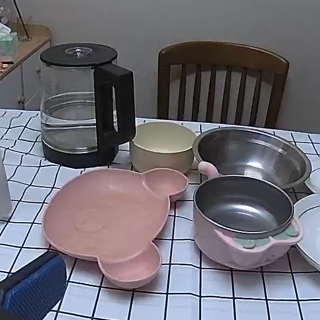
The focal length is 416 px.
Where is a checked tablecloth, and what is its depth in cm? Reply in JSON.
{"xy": [216, 318], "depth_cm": 42.3}
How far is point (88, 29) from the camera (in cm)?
135.4
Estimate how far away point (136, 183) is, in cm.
60.6
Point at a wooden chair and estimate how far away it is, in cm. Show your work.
Pixel: (222, 83)
Edges: (157, 77), (284, 87)
Size in pixels = √((284 - 157)² + (87 - 77)²) = 127 px
Physical size ≈ 44.4 cm
Depth = focal length × physical size / size in pixels = 416 × 44.4 / 127 = 145.4 cm
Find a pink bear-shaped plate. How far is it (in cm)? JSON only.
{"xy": [108, 222], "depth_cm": 54.5}
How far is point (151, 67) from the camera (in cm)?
143.5
